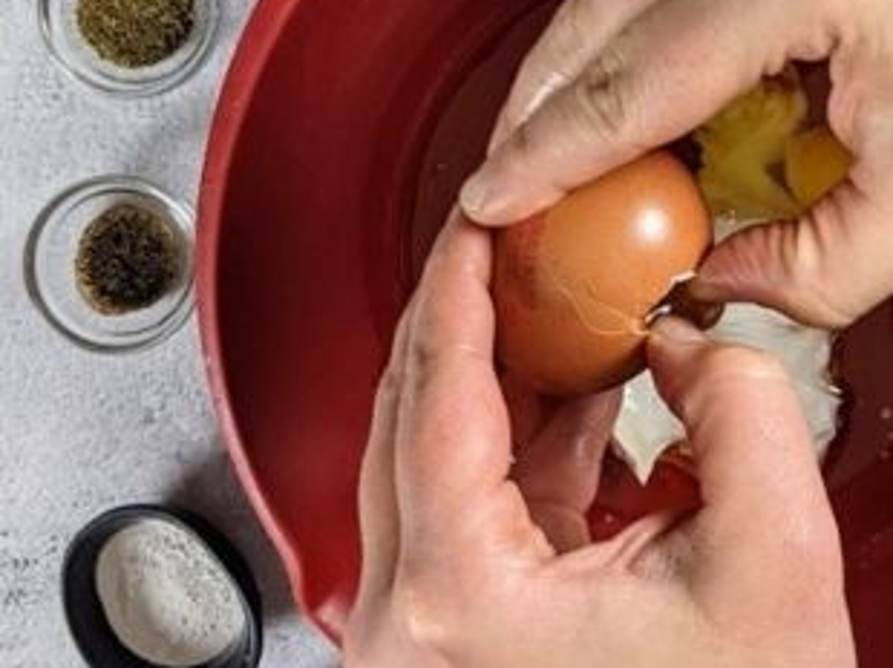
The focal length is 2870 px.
**does the brown egg at (594, 274) exceed 100 cm in distance from the camera
Return JSON.**
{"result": false}

**depth of point (617, 269)
Answer in centimeters. Return JSON.**
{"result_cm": 60.9}

**depth from camera for point (393, 191)
Answer in centimeters. Return JSON.**
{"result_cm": 73.2}

**Depth to point (586, 266), please. Answer in centimeters. Return JSON.**
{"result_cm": 60.8}

**How far back from the lens is point (260, 421)? Answer in centimeters. Return JSON.**
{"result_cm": 68.3}

